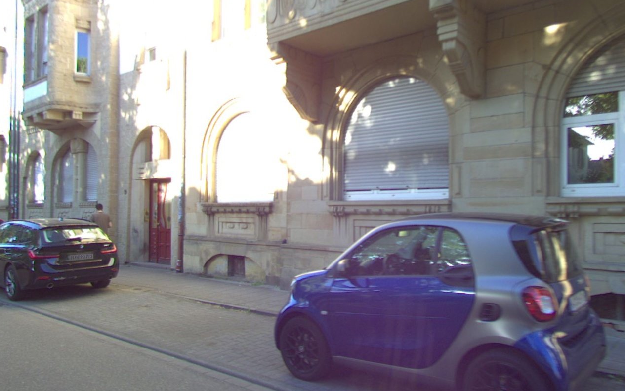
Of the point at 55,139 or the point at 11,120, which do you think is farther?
the point at 11,120

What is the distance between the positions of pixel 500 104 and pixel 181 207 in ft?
26.0

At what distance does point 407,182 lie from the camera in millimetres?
8071

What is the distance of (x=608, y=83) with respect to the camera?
6.26 meters

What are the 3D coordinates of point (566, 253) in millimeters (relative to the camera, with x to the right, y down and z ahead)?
(1858, 417, 3625)

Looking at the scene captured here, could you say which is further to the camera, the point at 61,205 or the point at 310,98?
the point at 61,205

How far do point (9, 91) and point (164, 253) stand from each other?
11.6 meters

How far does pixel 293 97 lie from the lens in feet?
27.8

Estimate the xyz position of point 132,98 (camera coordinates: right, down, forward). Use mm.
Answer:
(-5048, -2654, 13791)

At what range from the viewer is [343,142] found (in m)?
8.85

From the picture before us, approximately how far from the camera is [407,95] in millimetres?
8082

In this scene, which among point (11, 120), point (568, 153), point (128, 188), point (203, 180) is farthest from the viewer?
point (11, 120)

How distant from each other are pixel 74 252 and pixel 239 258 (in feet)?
11.2

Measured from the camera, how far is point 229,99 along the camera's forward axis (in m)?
11.2

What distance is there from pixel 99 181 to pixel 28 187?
6.67 metres

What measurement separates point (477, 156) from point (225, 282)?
576cm

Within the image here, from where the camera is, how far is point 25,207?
62.5ft

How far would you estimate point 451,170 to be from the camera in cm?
750

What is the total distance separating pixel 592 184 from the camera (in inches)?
250

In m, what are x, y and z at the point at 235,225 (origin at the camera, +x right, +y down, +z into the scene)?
(-1.69, 0.64, 10.88)

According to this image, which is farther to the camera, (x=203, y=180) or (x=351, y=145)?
(x=203, y=180)

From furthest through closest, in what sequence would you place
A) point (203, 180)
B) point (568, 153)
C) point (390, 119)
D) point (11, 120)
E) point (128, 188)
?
point (11, 120) > point (128, 188) > point (203, 180) > point (390, 119) > point (568, 153)

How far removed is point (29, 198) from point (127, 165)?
7.71 meters
